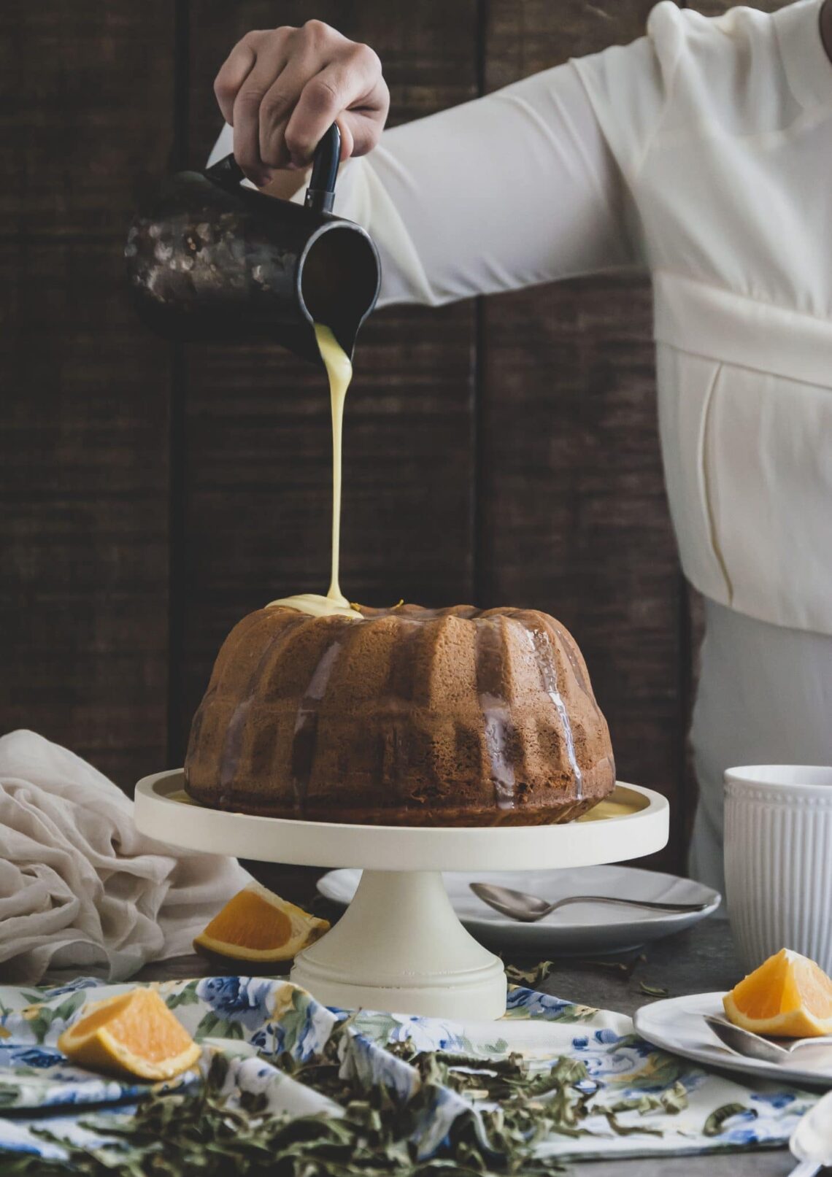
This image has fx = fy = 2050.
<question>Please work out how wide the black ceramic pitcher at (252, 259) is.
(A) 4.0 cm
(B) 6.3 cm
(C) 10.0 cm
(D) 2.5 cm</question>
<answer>C</answer>
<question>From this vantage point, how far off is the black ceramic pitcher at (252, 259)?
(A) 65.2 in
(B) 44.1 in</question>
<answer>B</answer>
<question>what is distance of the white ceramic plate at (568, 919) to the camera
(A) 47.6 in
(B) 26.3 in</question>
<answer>A</answer>
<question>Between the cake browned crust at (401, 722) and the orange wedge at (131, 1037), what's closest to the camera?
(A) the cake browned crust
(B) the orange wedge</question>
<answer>B</answer>
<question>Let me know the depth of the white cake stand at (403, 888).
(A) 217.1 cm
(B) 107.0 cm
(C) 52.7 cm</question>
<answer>B</answer>
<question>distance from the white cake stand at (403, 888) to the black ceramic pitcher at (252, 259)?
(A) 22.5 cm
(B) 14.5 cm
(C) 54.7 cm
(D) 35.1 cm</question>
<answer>D</answer>
